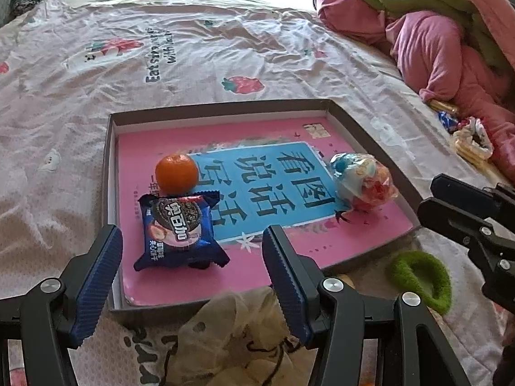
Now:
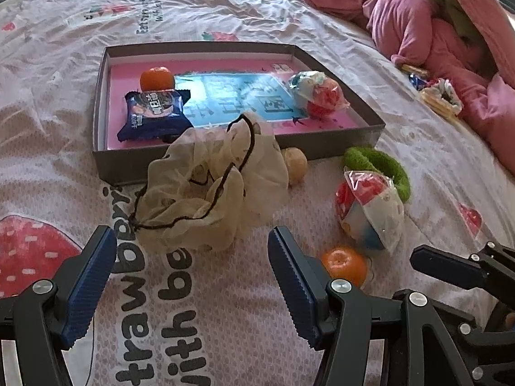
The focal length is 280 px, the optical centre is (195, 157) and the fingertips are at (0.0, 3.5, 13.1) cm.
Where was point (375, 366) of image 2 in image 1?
out of view
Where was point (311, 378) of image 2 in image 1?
out of view
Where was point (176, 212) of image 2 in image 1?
out of view
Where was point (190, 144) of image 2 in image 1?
[230, 311]
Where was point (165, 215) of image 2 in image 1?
out of view
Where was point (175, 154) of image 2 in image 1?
[211, 322]
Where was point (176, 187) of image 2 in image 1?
[214, 358]
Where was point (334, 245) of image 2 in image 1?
[368, 381]
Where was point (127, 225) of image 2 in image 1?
out of view
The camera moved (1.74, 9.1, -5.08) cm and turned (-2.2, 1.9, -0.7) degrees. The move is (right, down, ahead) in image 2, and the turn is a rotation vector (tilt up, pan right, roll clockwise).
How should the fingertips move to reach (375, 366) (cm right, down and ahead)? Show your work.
Match in image 1: out of view, so can't triangulate
Estimated depth ≈ 11.4 cm
Right of the camera ≈ 11.7 cm
Down from the camera ≈ 13.6 cm
Offset = (right, down, depth) - fingertips = (11.7, 13.6, 11.4) - (0.0, 3.5, 13.1) = (11.7, 10.1, -1.7) cm
Would closing now pinch that exact spot? no
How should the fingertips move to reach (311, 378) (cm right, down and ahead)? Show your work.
Match in image 1: out of view, so can't triangulate
Estimated depth ≈ 11.6 cm
Right of the camera ≈ 6.9 cm
Down from the camera ≈ 13.1 cm
Offset = (right, down, depth) - fingertips = (6.9, 13.1, 11.6) - (0.0, 3.5, 13.1) = (6.9, 9.6, -1.5) cm
Would closing now pinch that exact spot? no
